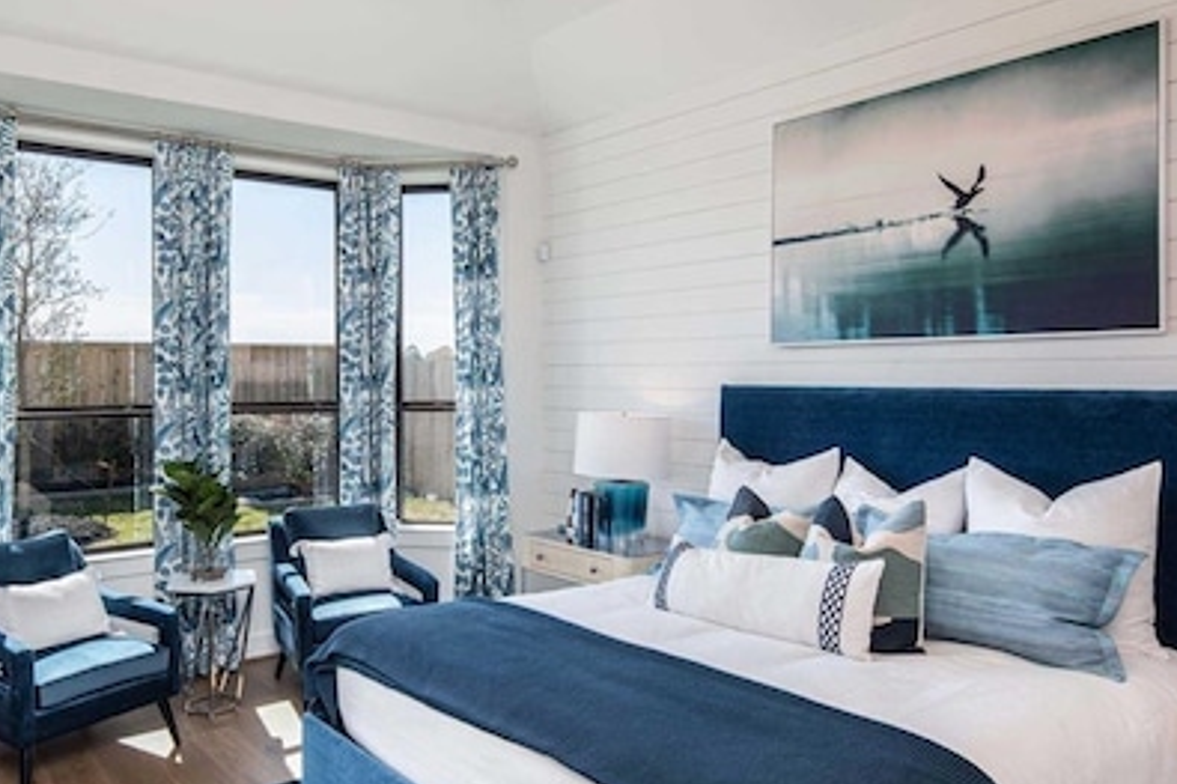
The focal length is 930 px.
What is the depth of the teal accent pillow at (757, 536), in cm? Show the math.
Endpoints: (720, 533), (804, 538)
True size: about 28.9 cm
Size in the image = sqrt((804 - 720)^2 + (538 - 533)^2) = 84 px
Distance = focal length * true size / size in the image = 930 * 28.9 / 84 = 320.0 cm
